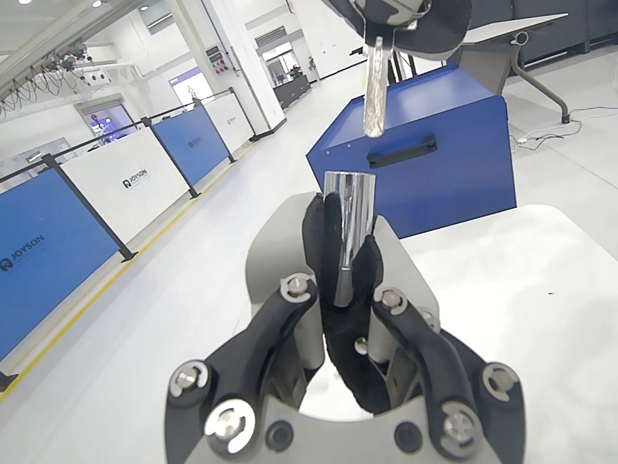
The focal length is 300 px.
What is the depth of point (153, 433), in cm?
116.4
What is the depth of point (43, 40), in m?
4.397
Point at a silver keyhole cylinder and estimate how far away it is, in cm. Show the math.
Location: (355, 190)
Edge pixels: (345, 305), (350, 172)
Apparent size = sqrt((350 - 345)**2 + (305 - 172)**2) = 133 px
Actual size ~ 4.9 cm
Distance = focal length * actual size / apparent size = 300 * 4.9 / 133 = 11.1 cm
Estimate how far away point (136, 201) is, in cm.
335.2
